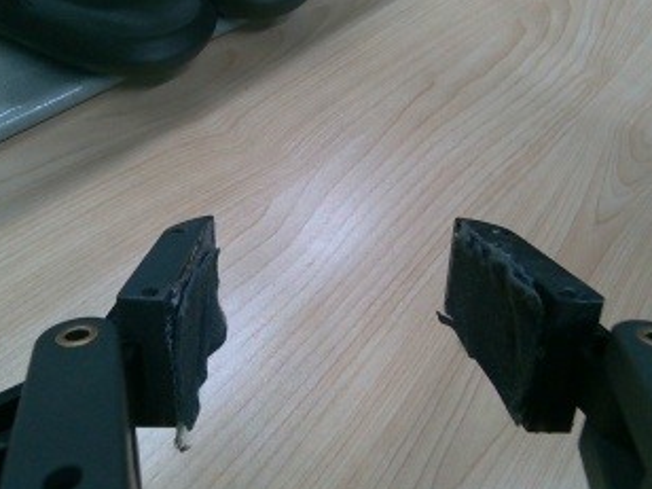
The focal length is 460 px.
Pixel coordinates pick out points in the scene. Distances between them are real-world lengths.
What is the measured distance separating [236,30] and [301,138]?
3.80 inches

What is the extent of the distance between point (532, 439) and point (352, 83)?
21.2 centimetres

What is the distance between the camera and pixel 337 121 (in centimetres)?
26.4

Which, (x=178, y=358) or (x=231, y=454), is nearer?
(x=178, y=358)

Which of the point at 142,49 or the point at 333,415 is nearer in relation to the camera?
the point at 333,415

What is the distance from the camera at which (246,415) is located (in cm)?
16.6

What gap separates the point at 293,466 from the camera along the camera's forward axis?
16.2 centimetres

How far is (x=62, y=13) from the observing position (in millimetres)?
202

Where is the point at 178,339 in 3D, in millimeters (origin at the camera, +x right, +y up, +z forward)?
(-24, -15, 73)

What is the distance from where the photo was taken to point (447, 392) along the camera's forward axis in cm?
19.2

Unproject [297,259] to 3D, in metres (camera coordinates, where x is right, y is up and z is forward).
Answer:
(-0.013, -0.007, 0.208)

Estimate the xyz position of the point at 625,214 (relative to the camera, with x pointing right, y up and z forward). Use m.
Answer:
(0.174, 0.017, 0.282)

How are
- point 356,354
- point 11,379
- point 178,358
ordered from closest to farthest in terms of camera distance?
point 178,358, point 11,379, point 356,354

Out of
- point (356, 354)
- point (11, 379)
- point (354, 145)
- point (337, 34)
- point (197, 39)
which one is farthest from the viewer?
point (337, 34)

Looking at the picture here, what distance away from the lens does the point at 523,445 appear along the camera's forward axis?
189mm

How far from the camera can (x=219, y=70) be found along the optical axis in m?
0.26

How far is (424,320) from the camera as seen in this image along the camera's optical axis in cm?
20.8

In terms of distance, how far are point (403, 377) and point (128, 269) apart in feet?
0.40

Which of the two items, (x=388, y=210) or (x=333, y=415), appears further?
(x=388, y=210)

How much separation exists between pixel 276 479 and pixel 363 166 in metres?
0.16

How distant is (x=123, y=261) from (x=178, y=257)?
0.12 m

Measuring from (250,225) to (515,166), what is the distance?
0.545ft

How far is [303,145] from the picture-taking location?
24.7 cm
